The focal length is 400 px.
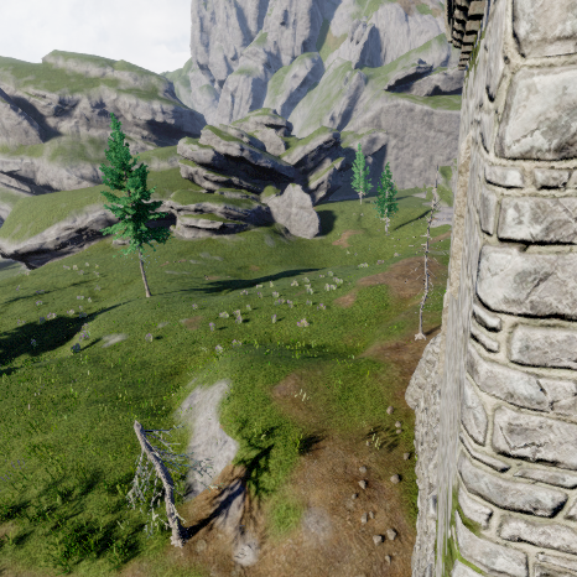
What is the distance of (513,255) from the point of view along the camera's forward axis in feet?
9.89

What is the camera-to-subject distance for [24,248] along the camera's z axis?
59.9 m

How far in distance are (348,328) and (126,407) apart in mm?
13103

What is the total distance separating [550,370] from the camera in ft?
10.4

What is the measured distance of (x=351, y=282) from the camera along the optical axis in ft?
105

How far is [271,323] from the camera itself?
90.1 ft

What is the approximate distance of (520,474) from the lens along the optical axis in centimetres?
363

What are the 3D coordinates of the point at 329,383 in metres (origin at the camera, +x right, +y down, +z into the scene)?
(1.85, 4.13, 17.27)

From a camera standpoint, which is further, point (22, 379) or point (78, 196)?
point (78, 196)

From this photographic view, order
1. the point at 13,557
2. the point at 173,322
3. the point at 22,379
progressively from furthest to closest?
the point at 173,322 → the point at 22,379 → the point at 13,557

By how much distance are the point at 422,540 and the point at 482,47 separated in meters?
10.1

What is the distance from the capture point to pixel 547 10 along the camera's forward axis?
240cm

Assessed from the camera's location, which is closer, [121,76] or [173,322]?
[173,322]

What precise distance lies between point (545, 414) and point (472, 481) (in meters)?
1.15

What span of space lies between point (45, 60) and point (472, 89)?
101 m

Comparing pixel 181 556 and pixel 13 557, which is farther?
pixel 13 557

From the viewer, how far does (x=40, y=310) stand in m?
39.4

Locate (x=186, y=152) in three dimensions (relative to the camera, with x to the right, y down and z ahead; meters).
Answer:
(-15.80, -21.22, 62.74)

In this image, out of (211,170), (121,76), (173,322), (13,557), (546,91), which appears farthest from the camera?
(121,76)

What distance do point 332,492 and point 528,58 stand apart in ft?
41.6

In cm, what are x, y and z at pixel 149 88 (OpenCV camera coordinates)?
(-2769, -4012, 8068)

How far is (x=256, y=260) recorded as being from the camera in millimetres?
53302

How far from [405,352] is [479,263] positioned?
53.8 feet
